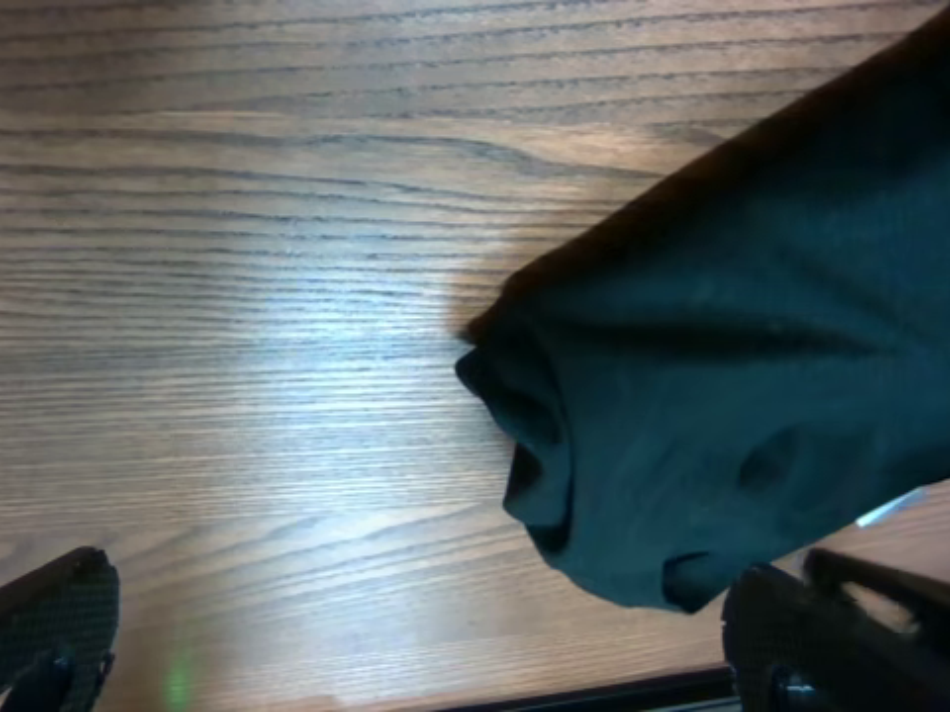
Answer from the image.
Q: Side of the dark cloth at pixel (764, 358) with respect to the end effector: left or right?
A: right
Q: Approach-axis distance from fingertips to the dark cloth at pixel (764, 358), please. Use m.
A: around 0.104 meters
